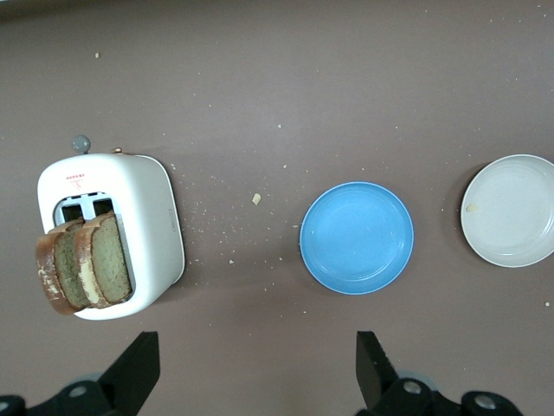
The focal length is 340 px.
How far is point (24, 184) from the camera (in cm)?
58.3
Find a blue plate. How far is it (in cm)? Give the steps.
Pixel: (357, 231)
Edge pixels: (316, 278), (397, 197)
Span in pixels = sqrt((397 - 316)^2 + (278 - 197)^2) = 115 px
Actual span: about 19.8 cm
Depth = focal length * actual span / span in pixels = 340 * 19.8 / 115 = 58.5 cm
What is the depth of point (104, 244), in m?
0.401
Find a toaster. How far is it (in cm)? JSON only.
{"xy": [85, 185], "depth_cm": 42.7}
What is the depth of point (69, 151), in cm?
57.8
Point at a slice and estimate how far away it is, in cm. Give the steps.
Pixel: (56, 264)
Edge pixels: (58, 226), (65, 314)
Span in pixels = sqrt((65 - 58)^2 + (314 - 226)^2) = 88 px
Actual span: about 10.2 cm
Depth = focal length * actual span / span in pixels = 340 * 10.2 / 88 = 39.4 cm
